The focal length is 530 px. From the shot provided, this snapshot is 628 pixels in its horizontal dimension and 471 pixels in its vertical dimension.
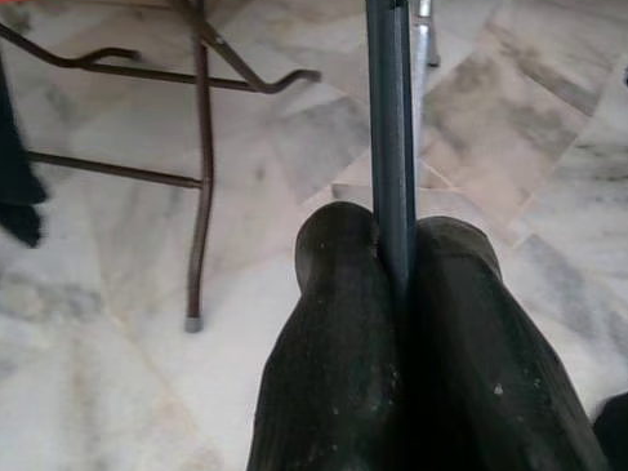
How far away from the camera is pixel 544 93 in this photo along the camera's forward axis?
3.387 ft

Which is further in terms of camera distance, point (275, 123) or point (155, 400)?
point (275, 123)

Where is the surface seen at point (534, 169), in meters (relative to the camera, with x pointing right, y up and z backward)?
(0.407, 0.121, -0.936)

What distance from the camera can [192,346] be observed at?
830 mm

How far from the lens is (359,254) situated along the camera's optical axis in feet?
0.254

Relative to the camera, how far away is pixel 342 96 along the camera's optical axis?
3.559ft

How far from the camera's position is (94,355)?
0.844 meters

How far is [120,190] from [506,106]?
774 millimetres

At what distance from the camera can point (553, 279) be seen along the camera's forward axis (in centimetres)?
82.2

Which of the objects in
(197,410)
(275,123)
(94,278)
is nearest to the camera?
(197,410)

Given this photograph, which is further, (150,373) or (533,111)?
(533,111)

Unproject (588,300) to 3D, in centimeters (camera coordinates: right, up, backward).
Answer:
(43.2, -10.2, -79.8)

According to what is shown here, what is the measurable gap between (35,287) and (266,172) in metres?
0.437

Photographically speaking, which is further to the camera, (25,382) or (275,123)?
(275,123)

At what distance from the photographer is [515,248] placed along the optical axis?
2.811 feet

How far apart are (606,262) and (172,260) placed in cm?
72.6

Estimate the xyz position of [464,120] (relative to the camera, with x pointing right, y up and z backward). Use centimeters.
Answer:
(30.1, 22.9, -101.6)

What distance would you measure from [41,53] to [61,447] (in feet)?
2.116

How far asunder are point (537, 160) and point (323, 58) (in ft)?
1.702

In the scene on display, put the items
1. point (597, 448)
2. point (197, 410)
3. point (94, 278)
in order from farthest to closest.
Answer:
point (94, 278)
point (197, 410)
point (597, 448)

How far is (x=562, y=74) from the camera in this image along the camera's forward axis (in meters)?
1.059

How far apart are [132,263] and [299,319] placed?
35.73 inches

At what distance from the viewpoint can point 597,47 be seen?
109.1cm
